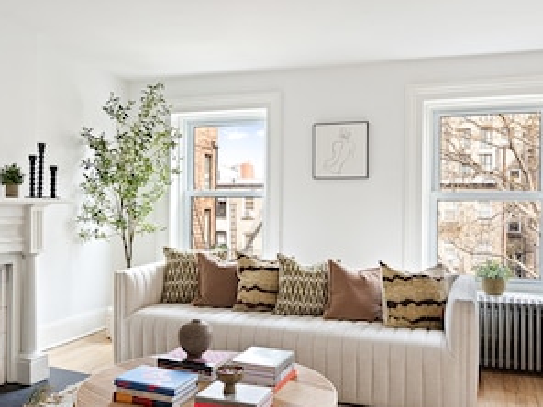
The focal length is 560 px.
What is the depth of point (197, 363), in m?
2.635
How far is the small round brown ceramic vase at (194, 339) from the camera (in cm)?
262.1
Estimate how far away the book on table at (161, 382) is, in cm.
228.0
